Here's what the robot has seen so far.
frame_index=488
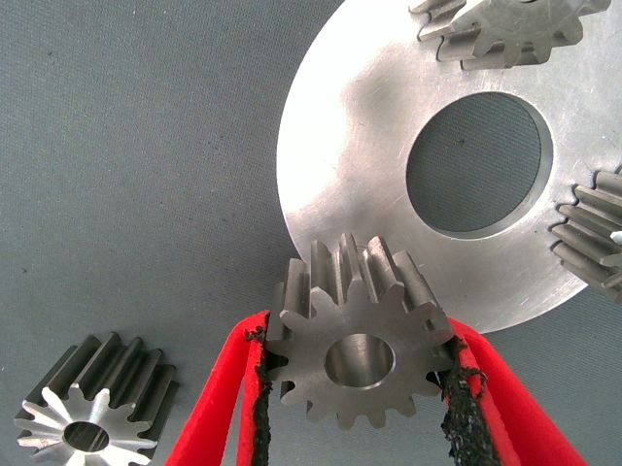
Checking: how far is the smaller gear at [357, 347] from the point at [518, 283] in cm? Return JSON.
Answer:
{"estimate_cm": 9.0}
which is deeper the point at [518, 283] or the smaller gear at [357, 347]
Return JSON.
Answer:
{"estimate": "point at [518, 283]"}
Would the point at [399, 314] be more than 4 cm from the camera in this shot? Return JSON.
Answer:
{"estimate": true}
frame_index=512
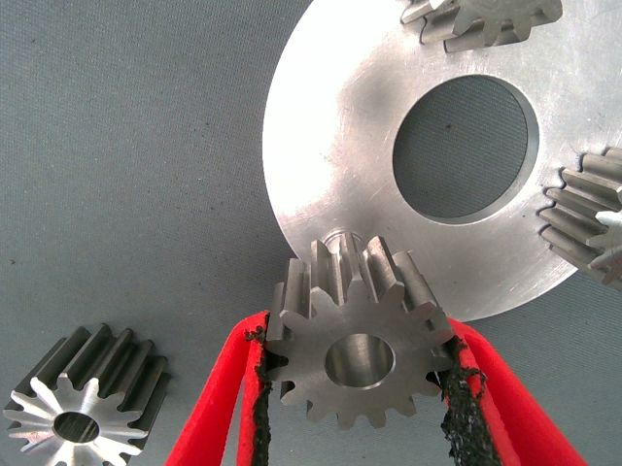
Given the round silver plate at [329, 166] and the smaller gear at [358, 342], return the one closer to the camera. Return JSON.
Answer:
{"estimate": "smaller gear"}
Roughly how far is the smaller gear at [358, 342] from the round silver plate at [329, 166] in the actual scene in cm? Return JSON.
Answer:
{"estimate_cm": 6.3}
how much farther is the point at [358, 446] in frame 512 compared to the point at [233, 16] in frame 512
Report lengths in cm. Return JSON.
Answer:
{"estimate_cm": 7.8}
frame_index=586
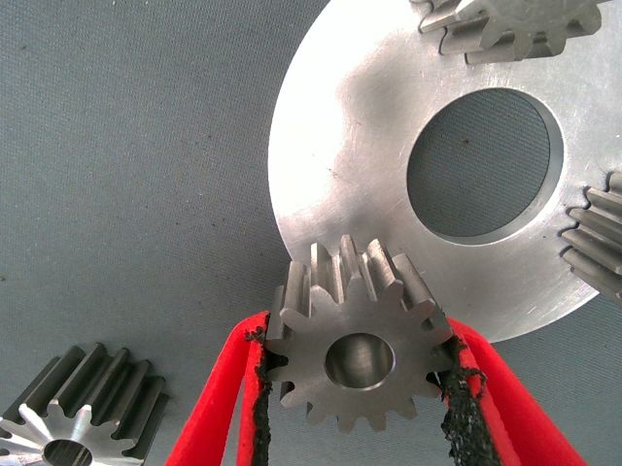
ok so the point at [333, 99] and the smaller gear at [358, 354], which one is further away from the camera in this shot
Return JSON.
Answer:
{"estimate": "point at [333, 99]"}
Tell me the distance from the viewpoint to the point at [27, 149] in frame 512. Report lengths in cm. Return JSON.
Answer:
{"estimate_cm": 13.0}
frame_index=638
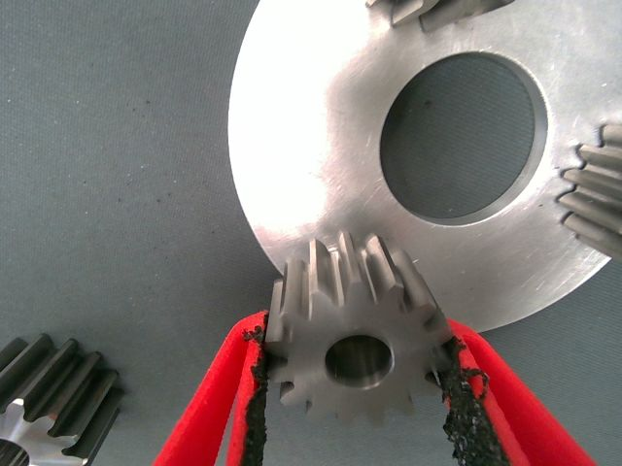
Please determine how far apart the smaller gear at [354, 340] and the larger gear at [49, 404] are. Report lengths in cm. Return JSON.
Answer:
{"estimate_cm": 10.4}
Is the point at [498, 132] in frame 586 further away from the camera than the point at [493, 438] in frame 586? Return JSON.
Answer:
{"estimate": true}
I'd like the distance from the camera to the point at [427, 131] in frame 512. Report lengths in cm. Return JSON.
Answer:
{"estimate_cm": 13.4}
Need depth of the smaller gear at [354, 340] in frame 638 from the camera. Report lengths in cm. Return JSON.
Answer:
{"estimate_cm": 8.8}
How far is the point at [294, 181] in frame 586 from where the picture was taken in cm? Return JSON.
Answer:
{"estimate_cm": 12.1}
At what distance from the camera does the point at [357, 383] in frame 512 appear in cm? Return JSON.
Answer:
{"estimate_cm": 8.6}
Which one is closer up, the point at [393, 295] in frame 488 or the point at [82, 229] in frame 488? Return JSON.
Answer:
{"estimate": "point at [393, 295] in frame 488"}
